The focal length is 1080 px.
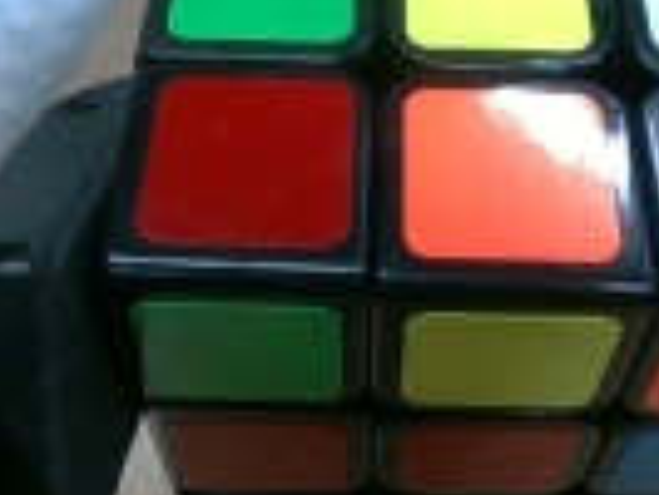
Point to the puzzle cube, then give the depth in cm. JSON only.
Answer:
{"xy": [502, 235], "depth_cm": 6.5}

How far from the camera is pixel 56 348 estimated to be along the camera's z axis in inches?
2.47

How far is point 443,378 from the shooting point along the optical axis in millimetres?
73

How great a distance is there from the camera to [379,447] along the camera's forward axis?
0.271 feet

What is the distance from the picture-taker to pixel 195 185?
0.221 feet

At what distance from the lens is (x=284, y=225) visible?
6.6 cm

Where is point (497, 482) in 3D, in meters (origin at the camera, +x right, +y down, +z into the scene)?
(0.013, 0.018, 0.087)

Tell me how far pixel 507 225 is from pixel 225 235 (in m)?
0.017

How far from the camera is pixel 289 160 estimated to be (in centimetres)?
6.8

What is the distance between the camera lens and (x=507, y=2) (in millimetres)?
79

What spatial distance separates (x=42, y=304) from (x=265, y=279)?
0.013 meters

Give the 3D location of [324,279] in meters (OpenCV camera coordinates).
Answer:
(0.000, 0.002, 0.065)

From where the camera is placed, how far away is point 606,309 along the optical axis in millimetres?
65

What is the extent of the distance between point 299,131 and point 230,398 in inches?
0.79
